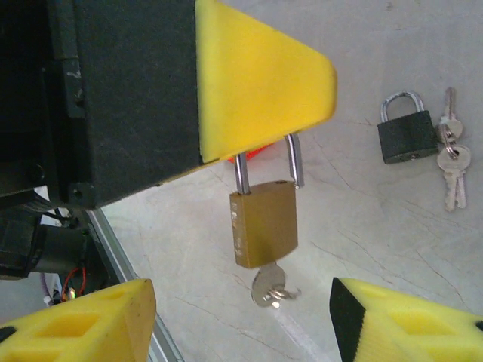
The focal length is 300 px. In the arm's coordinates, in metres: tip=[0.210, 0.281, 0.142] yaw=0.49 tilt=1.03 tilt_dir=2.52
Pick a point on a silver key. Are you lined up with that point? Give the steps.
Silver key: pixel (269, 286)
Where the gripper would land if lowered vertically: (257, 295)
Offset right in the image ≈ 0.004 m
Offset up in the image ≈ 0.003 m
Image right, in the arm's axes = (cos(yaw), sin(yaw)) = (cos(0.49), sin(0.49)) = (0.882, 0.471)
Image up, in the arm's axes = (-sin(yaw), cos(yaw)) = (-0.471, 0.882)
Move = offset right × image right + offset up × image up = 0.004 × (0.882, 0.471) + 0.003 × (-0.471, 0.882) = (0.002, 0.005) m
New position = tip + move = (0.210, 0.281) + (0.002, 0.005) = (0.212, 0.286) m
Distance to move = √(0.002² + 0.005²) = 0.005 m
Lined up (within 0.02 m)? 0.005 < 0.02, so yes
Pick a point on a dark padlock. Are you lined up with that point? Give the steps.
Dark padlock: pixel (407, 136)
Where the gripper would land if lowered vertically: (257, 295)
Offset right in the image ≈ 0.049 m
Offset up in the image ≈ 0.098 m
Image right, in the arm's axes = (cos(yaw), sin(yaw)) = (cos(0.49), sin(0.49)) = (0.882, 0.471)
Image up, in the arm's axes = (-sin(yaw), cos(yaw)) = (-0.471, 0.882)
Move = offset right × image right + offset up × image up = 0.049 × (0.882, 0.471) + 0.098 × (-0.471, 0.882) = (-0.003, 0.110) m
New position = tip + move = (0.210, 0.281) + (-0.003, 0.110) = (0.207, 0.391) m
Distance to move = √((-0.003)² + 0.110²) = 0.110 m
Lined up (within 0.02 m)? 0.110 ≥ 0.02, so no
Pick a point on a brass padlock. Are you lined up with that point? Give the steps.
Brass padlock: pixel (264, 222)
Where the gripper would land if lowered vertically: (257, 295)
Offset right in the image ≈ 0.010 m
Offset up in the image ≈ 0.022 m
Image right, in the arm's axes = (cos(yaw), sin(yaw)) = (cos(0.49), sin(0.49)) = (0.882, 0.471)
Image up, in the arm's axes = (-sin(yaw), cos(yaw)) = (-0.471, 0.882)
Move = offset right × image right + offset up × image up = 0.010 × (0.882, 0.471) + 0.022 × (-0.471, 0.882) = (-0.002, 0.024) m
New position = tip + move = (0.210, 0.281) + (-0.002, 0.024) = (0.208, 0.305) m
Distance to move = √((-0.002)² + 0.024²) = 0.024 m
Lined up (within 0.02 m)? 0.024 ≥ 0.02, so no
